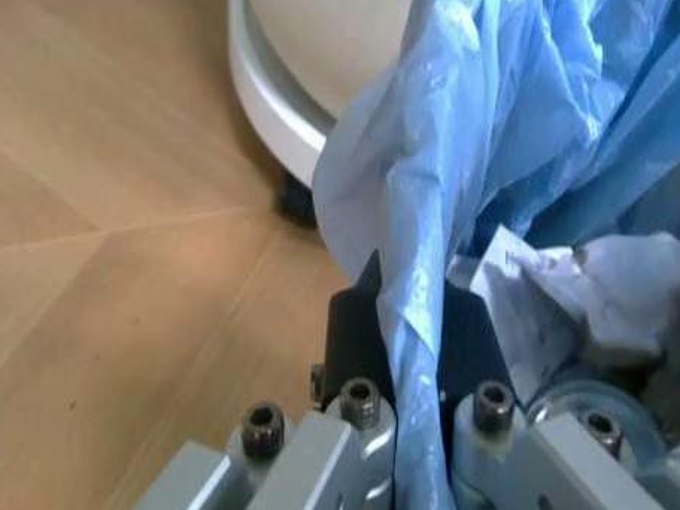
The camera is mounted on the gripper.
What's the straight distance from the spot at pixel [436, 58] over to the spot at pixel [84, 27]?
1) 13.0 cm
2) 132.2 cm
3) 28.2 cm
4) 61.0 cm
4)
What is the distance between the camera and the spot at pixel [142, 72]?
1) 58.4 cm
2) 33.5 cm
1)
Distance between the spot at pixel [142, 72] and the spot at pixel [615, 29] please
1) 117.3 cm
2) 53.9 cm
2)
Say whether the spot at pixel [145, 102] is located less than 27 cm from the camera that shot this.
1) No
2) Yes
1)
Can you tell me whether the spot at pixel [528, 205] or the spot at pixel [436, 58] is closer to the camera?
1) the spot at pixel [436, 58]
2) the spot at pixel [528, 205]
1)
